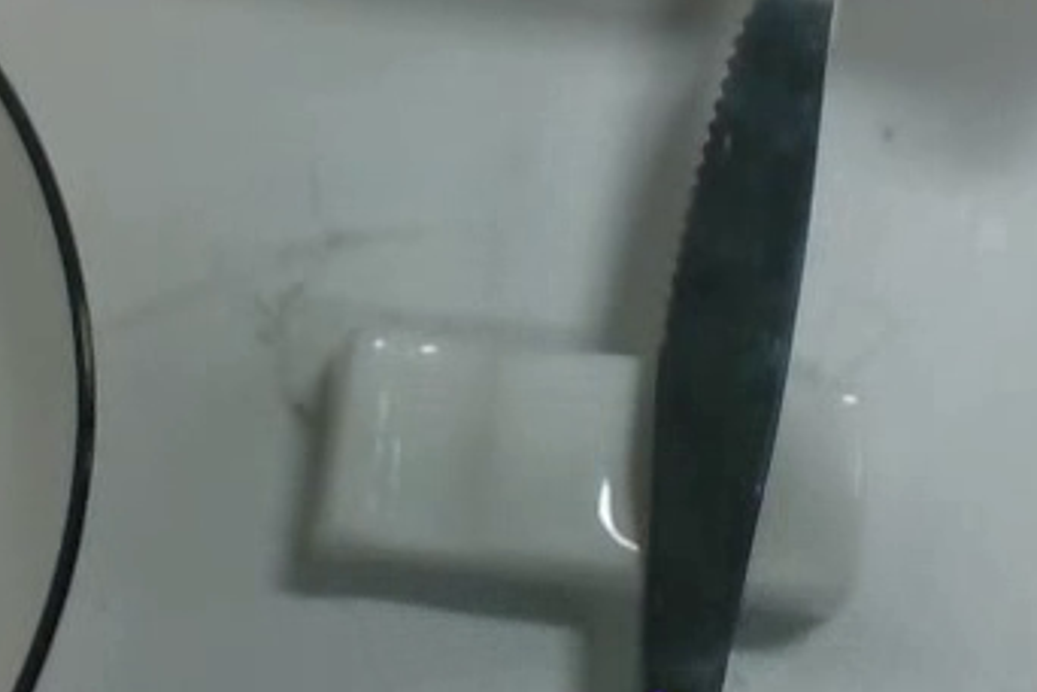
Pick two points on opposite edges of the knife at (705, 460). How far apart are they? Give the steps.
True size ~ 1.8 cm
Edges: (644, 450), (769, 472)
Size in the image = sqrt((769 - 644)**2 + (472 - 450)**2) = 127 px
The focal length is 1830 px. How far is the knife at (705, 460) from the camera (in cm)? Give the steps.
Depth = focal length * true size / size in the image = 1830 * 1.8 / 127 = 25.9 cm
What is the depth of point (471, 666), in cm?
26.6
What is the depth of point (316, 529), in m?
0.26
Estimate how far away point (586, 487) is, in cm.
25.6
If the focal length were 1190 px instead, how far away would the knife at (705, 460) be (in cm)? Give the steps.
Depth = focal length * true size / size in the image = 1190 * 1.8 / 127 = 16.9 cm
